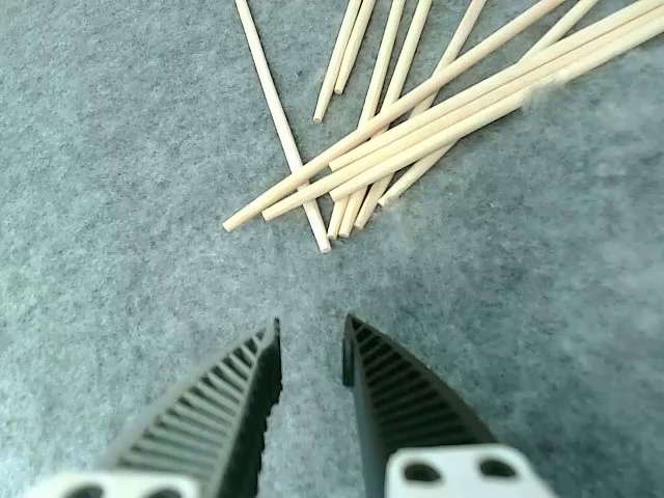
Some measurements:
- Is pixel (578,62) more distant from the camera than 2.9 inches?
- Yes
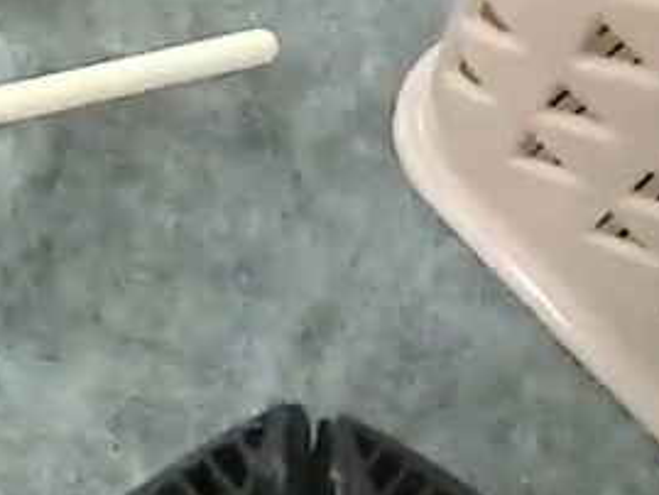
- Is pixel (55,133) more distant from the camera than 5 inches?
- Yes
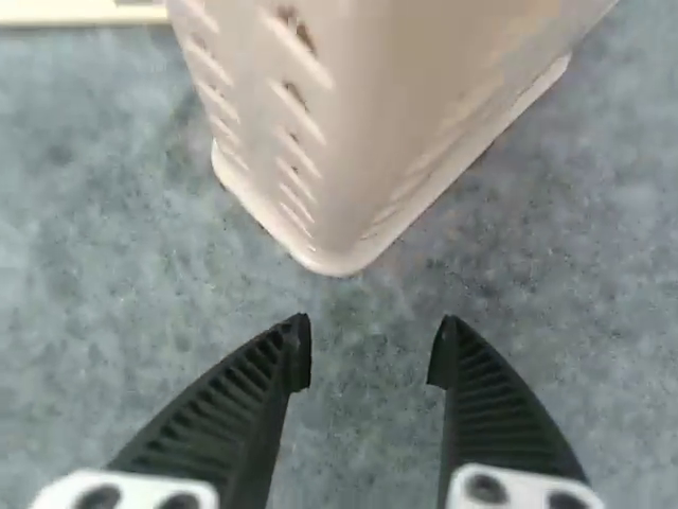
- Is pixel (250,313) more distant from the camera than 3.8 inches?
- Yes
